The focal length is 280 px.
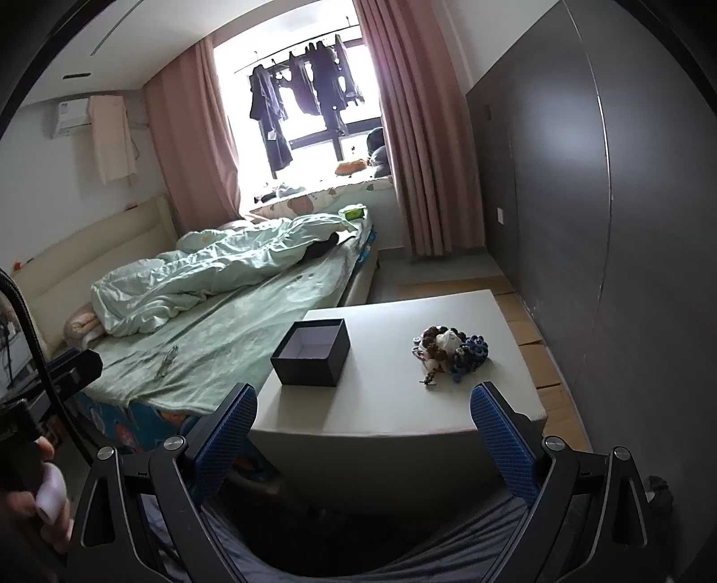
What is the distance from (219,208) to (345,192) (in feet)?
3.559

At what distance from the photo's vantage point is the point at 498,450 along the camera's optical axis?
0.079 metres

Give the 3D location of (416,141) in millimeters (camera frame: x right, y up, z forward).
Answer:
(351, 1092, 1534)

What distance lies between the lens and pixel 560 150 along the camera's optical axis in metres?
0.583

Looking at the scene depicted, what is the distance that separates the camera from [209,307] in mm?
896

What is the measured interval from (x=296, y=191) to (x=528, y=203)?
6.300 ft

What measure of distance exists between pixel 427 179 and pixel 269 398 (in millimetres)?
1676

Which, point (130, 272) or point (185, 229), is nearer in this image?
point (130, 272)

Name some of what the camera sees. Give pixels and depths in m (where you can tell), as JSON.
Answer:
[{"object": "desk", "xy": [395, 404], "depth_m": 0.371}, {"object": "small square dark cardboard box", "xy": [310, 359]}]

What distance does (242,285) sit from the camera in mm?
978

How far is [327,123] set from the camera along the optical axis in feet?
6.665

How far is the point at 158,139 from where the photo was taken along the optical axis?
1.717 meters

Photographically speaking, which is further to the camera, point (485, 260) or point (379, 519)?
point (485, 260)

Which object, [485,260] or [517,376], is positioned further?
[485,260]

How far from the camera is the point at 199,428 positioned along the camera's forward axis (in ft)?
0.243

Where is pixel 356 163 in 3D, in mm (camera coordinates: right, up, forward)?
(-48, 1389, 2380)

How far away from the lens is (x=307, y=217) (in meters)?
1.300

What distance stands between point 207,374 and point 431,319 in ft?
1.622
